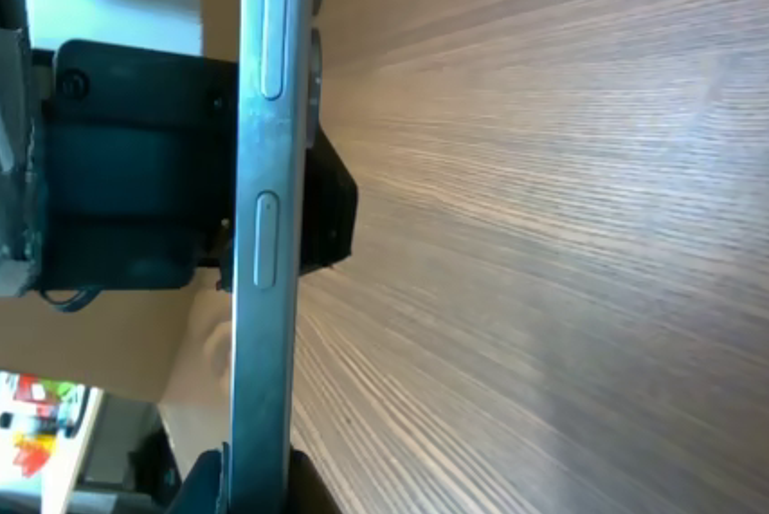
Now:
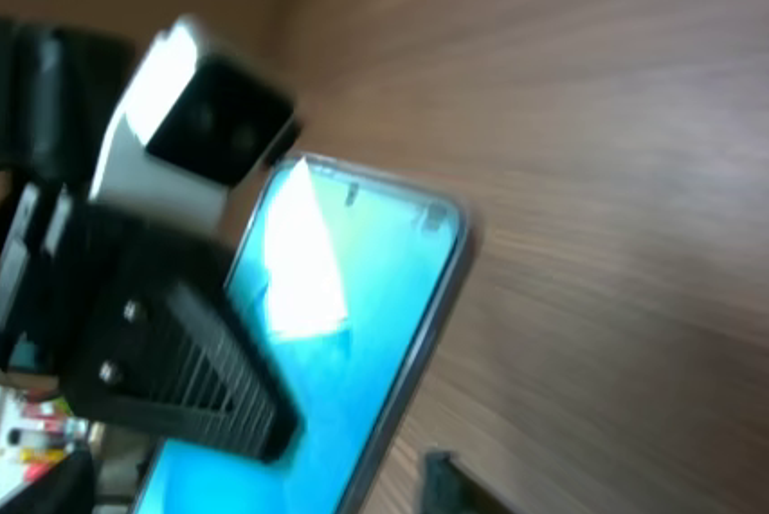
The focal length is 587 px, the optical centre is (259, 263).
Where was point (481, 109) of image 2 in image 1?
[534, 87]
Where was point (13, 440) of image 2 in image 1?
[4, 424]
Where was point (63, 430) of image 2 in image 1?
[55, 415]
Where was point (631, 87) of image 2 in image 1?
[726, 60]
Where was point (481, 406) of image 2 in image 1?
[531, 415]
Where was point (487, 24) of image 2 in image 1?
out of view
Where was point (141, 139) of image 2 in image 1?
moved
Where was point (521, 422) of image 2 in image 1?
[580, 436]
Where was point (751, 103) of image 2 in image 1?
out of view
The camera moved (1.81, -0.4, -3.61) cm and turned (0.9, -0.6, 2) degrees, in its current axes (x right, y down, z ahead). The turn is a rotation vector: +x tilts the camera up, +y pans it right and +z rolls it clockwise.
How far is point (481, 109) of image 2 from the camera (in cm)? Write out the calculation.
Same point in image 1: (534, 87)
Lens distortion: small
With the camera's turn undone = (534, 87) rotated by (-0.9, 0.6, -2) degrees = (534, 87)
Disparity in x = 534 - 481 = 53 px
Pixels from centre = 534 - 259 = 275 px
Depth = (focal length · move right - pixels from centre · move ahead) / disparity = (587 · 1.81 - 275 · (-3.61)) / 53 = (1062.47 - (-992.75)) / 53 = 2055.22 / 53 = 38.8 cm
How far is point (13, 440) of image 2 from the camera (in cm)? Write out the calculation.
Same point in image 1: (4, 424)
Lens distortion: small
With the camera's turn undone = (4, 424) rotated by (-0.9, 0.6, -2) degrees = (16, 442)
Disparity in x = 16 - 13 = 3 px, too small to triangulate
Depth by eye ≈ 225.9 cm
